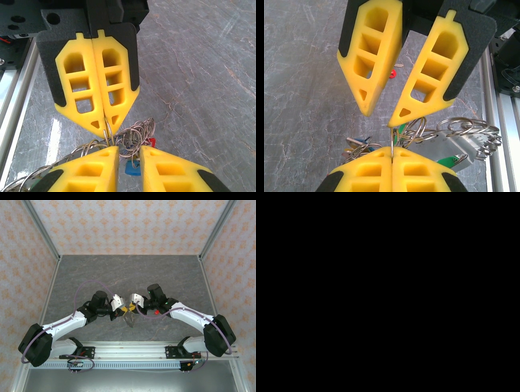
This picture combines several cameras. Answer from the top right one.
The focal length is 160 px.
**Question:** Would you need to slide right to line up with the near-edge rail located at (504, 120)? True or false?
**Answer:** True

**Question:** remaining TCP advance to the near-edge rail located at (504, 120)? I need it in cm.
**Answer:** 16.6 cm

